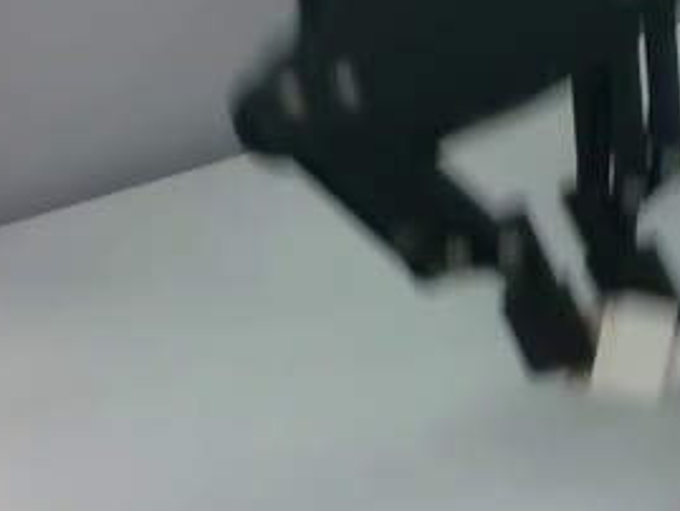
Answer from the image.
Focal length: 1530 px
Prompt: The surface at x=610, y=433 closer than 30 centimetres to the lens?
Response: Nope.

